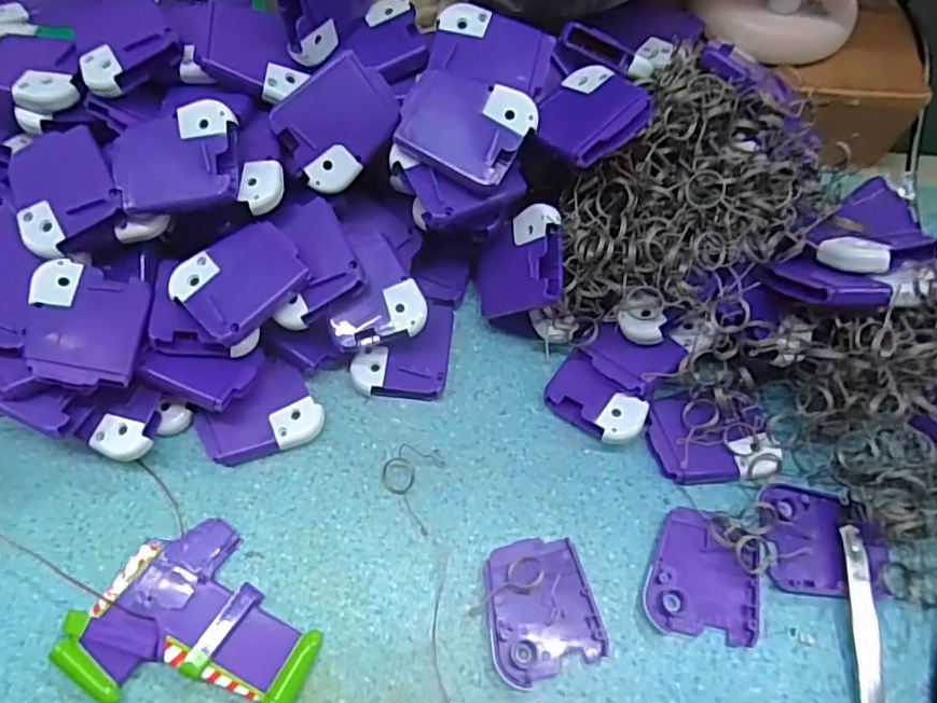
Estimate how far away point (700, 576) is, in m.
0.31
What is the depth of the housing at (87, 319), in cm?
31.1
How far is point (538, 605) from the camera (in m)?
0.30
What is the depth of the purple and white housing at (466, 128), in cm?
31.9
